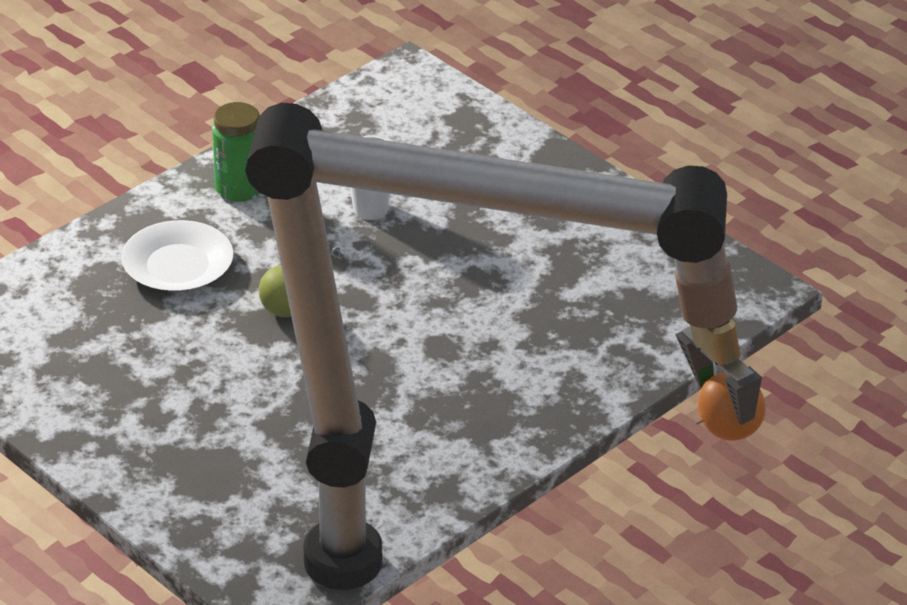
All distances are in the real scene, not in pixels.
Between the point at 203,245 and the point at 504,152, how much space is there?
0.450 metres

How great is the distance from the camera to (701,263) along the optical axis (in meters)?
2.937

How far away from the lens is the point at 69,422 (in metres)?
3.476

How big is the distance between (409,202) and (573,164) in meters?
0.238

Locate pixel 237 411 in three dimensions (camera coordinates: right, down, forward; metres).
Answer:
(-0.264, 0.132, 3.496)

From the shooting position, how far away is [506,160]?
292.0 centimetres

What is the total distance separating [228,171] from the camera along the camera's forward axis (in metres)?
3.778

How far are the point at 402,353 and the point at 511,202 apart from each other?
703mm

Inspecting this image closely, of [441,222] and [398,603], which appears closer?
[441,222]

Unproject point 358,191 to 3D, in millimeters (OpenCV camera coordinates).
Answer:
(-124, -145, 3757)

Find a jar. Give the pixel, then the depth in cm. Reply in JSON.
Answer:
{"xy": [233, 149], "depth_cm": 375.3}

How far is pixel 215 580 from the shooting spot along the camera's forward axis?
10.743 feet

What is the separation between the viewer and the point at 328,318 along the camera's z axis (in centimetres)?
303.7

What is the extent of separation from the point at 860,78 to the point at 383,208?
2.060 metres

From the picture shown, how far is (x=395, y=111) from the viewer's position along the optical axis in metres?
3.976

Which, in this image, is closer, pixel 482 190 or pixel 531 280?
pixel 482 190

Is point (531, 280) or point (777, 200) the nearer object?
point (531, 280)

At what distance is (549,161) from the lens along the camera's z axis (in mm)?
3893
